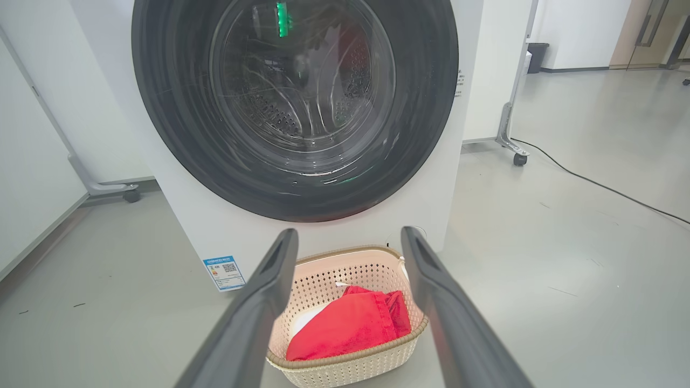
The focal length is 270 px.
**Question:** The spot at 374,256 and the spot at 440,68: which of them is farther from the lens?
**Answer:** spot at 374,256

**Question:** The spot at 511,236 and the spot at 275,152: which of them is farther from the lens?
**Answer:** spot at 511,236

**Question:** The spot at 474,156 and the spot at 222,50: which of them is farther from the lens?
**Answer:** spot at 474,156

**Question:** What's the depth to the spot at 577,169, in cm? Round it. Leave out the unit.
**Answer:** 101

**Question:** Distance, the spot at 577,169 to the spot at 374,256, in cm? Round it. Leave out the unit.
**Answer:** 101

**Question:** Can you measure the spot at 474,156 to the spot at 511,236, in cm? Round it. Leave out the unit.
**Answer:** 52

